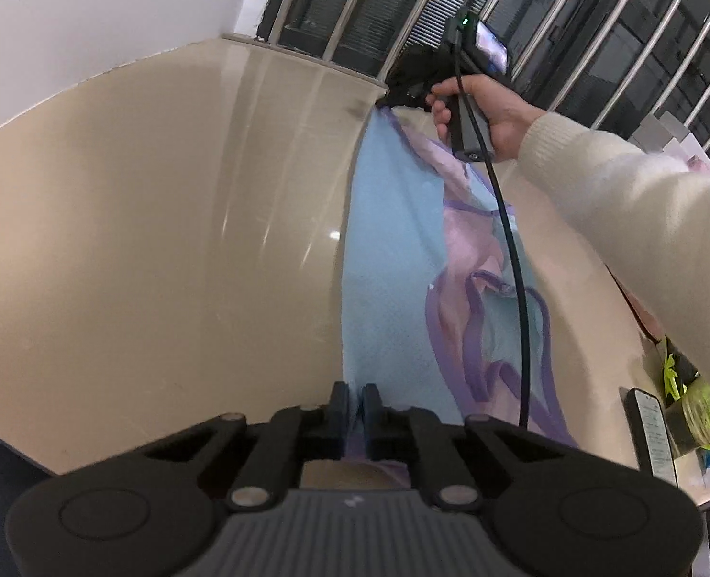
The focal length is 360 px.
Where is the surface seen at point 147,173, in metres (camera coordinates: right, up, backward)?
(-0.166, 0.094, -0.243)

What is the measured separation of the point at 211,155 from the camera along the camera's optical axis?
0.949 ft

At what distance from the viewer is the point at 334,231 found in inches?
10.76

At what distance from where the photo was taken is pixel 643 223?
0.183 m

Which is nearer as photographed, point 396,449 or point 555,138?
point 396,449

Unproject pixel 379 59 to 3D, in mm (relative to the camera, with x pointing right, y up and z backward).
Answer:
(56, 536, -712)

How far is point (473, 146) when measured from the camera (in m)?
0.317

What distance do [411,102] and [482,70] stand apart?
0.355 ft

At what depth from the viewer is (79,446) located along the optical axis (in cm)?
10.9

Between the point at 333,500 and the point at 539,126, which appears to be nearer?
the point at 333,500

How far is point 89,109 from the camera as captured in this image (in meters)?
0.279

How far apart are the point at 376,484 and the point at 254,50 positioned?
799 mm

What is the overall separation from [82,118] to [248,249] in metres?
0.270

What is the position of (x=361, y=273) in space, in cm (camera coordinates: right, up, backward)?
(0.4, 1.0, -23.9)

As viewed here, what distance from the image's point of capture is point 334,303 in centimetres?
22.2

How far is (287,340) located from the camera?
19.0 cm

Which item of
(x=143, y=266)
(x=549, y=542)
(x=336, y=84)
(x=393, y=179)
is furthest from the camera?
(x=336, y=84)

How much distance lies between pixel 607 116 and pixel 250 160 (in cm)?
91.2

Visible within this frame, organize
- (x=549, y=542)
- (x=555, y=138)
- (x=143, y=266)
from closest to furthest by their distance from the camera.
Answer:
(x=549, y=542) < (x=143, y=266) < (x=555, y=138)

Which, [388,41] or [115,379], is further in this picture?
[388,41]

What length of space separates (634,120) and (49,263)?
3.794 ft

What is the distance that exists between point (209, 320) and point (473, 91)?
32.9cm

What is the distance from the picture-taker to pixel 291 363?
0.181 meters
